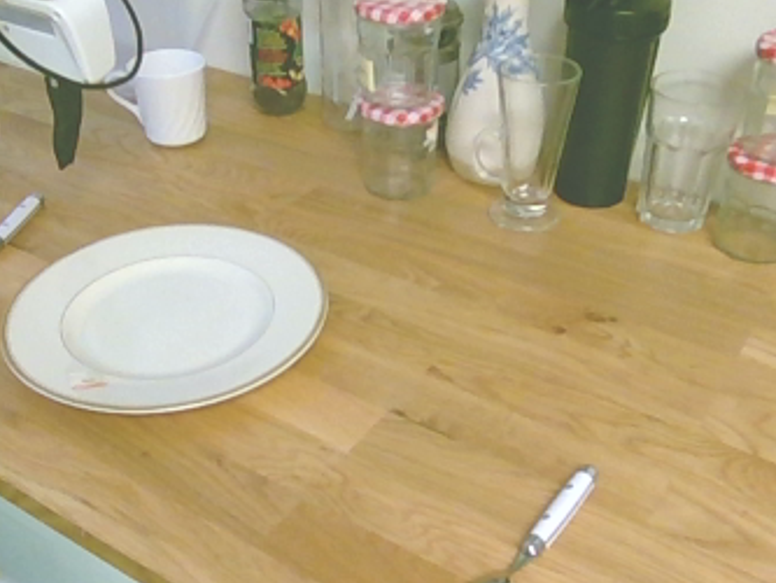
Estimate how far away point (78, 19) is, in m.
0.699
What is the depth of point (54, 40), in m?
0.719
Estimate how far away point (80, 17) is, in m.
0.700
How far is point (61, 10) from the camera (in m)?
0.688
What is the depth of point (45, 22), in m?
0.715
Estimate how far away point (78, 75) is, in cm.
73.2
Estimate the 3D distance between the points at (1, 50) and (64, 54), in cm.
6.6
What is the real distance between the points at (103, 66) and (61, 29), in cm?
4.4
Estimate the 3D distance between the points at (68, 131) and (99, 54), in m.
0.096
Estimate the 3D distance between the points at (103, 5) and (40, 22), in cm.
5.0
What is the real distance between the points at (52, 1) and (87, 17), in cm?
2.9
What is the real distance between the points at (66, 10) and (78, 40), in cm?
2.4
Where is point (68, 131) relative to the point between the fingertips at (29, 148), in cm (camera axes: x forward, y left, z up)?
-4.2, -5.0, 0.5
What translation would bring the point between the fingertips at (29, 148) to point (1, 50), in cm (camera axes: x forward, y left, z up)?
-9.1, -1.1, 5.9
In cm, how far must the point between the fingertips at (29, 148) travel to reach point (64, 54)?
14.4
